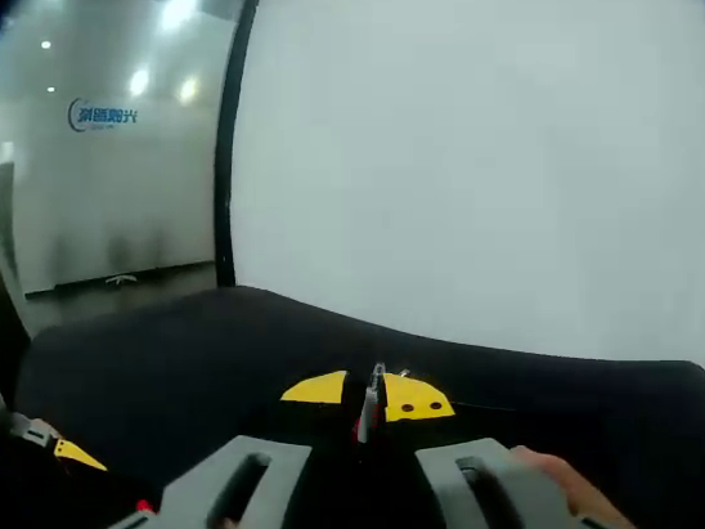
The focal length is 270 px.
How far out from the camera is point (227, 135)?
0.770 meters

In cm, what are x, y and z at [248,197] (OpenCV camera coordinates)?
(-30.9, -19.4, 74.6)

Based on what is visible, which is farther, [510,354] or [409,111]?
[409,111]

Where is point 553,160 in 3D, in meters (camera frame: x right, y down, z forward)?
(0.298, -0.152, 0.299)

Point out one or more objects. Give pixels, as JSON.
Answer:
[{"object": "thin grey pen", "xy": [372, 393]}]

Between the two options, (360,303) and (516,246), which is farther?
(360,303)

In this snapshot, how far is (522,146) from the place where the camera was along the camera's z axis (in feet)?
1.064

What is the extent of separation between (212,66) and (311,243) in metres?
0.753

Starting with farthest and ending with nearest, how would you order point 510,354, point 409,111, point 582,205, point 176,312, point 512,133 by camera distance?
point 176,312 > point 409,111 > point 510,354 > point 512,133 > point 582,205

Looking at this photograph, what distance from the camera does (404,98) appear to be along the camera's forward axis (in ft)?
1.389

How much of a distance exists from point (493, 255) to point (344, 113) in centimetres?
40.4

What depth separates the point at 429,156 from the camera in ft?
1.380

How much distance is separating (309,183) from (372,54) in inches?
12.69

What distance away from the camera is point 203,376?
329 mm

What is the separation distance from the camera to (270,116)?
0.646 m

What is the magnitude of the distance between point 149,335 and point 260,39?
0.938 m

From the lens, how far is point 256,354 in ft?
1.338

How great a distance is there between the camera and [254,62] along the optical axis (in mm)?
678
